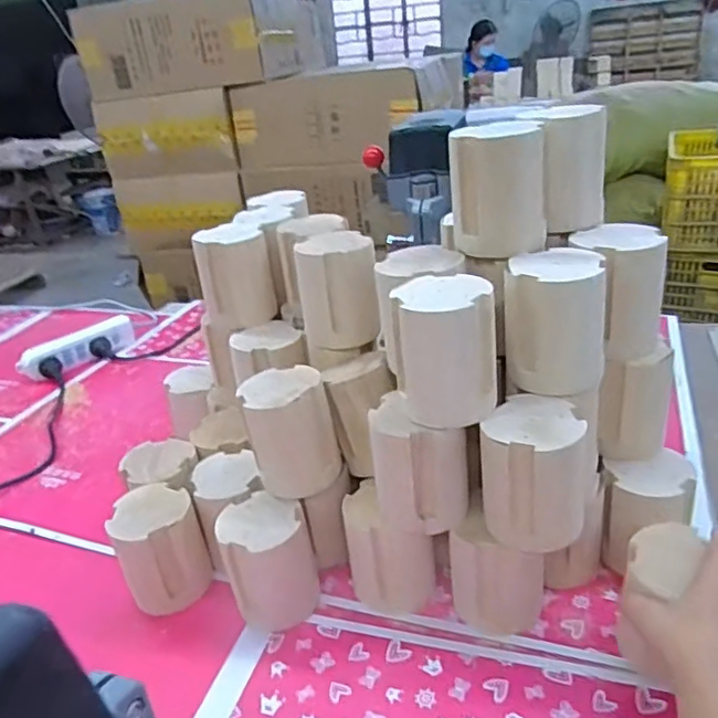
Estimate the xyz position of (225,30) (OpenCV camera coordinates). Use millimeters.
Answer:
(-388, -957, 1845)

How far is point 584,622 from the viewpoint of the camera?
1.811ft

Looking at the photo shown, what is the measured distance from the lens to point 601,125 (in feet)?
1.78

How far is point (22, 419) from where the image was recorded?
3.150 ft

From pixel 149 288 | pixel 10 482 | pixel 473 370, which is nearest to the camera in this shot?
pixel 473 370

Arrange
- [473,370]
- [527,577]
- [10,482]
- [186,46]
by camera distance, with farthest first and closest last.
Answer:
[186,46] → [10,482] → [527,577] → [473,370]

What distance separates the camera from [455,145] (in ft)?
1.73

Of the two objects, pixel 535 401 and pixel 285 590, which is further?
pixel 285 590

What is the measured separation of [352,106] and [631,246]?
4.839 ft

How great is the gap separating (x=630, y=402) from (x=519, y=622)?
0.707 feet

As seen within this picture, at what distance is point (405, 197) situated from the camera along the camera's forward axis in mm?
816

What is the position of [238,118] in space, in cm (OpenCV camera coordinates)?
(-37.1, -73.6, 194.2)

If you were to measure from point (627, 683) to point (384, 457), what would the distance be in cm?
26.0

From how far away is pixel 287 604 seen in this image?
57.9 cm

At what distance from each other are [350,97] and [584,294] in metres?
1.52

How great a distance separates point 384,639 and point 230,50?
178.8 centimetres

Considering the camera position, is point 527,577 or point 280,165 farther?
point 280,165

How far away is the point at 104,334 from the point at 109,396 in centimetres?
18.7

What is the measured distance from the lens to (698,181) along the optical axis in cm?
198.0

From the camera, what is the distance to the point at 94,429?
3.000ft

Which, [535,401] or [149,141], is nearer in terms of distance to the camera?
[535,401]

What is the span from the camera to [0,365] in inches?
46.43

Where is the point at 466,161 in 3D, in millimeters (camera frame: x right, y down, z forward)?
(88, -162, 521)
